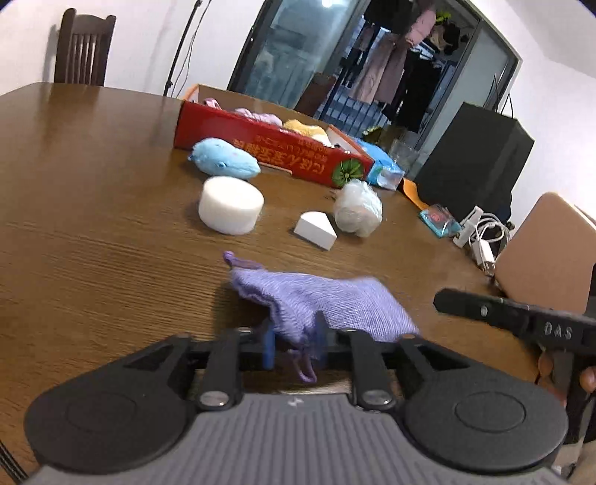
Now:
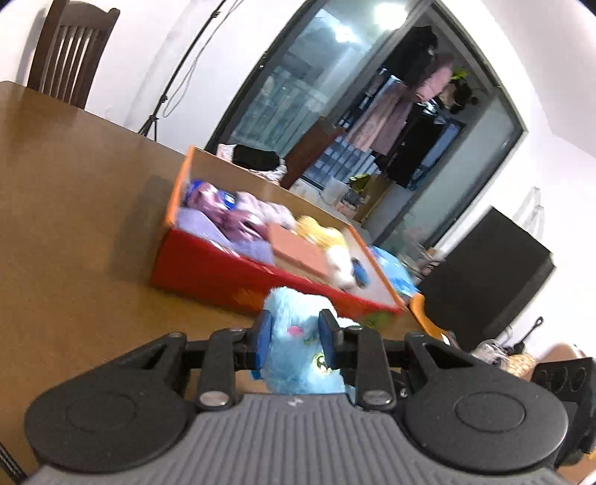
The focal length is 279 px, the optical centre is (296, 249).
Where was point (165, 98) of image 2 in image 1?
[170, 83]
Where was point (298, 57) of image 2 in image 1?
[285, 28]
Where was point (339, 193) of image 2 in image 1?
hidden
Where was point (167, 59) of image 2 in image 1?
[164, 51]
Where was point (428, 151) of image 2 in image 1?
[433, 94]
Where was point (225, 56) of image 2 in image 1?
[217, 38]
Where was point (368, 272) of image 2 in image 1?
[346, 149]
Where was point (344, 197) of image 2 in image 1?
hidden
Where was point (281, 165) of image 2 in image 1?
hidden
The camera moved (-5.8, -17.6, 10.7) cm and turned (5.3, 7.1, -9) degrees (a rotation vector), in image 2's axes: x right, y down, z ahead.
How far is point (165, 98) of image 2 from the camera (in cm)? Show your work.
Same point in image 1: (170, 83)
Lens distortion: too large to triangulate
Depth by eye ≈ 128.6 cm
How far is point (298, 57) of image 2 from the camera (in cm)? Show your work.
Same point in image 1: (285, 28)
Lens distortion: too large to triangulate
Depth by eye ≈ 154.4 cm
